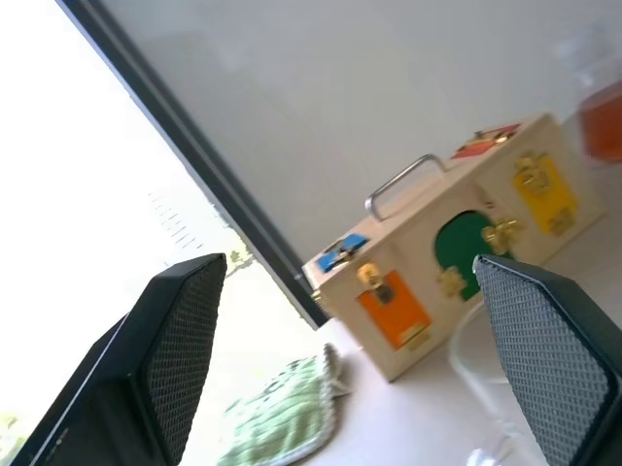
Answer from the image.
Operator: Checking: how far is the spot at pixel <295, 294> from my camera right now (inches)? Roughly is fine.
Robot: 33in
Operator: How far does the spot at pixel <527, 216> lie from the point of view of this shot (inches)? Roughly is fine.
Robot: 15in
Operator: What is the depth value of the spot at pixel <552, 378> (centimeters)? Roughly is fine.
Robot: 7cm
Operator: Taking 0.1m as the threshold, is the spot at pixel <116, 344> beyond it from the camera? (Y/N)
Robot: N
